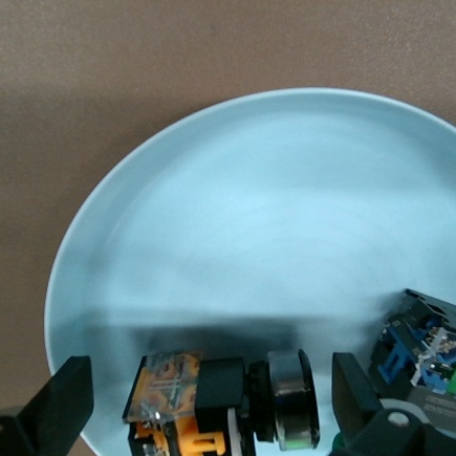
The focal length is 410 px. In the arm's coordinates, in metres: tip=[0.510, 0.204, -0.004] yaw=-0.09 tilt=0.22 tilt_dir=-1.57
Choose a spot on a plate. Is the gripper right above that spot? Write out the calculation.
Plate: at (270, 224)
Where the gripper would land: (215, 362)
Error right in the image ≈ 0.023 m
Error up in the image ≈ 0.056 m
Image right, in the arm's axes = (cos(yaw), sin(yaw)) = (cos(-0.09), sin(-0.09)) = (0.996, -0.090)
Image up, in the arm's axes = (-sin(yaw), cos(yaw)) = (0.090, 0.996)
Move = error right · image right + error up · image up = 0.023 · (0.996, -0.090) + 0.056 · (0.090, 0.996) = (0.028, 0.054) m
New position = tip + move = (0.510, 0.204) + (0.028, 0.054) = (0.538, 0.258) m
Distance to move = √(0.028² + 0.054²) = 0.061 m
Lined up (within 0.02 m)? 0.061 ≥ 0.02, so no
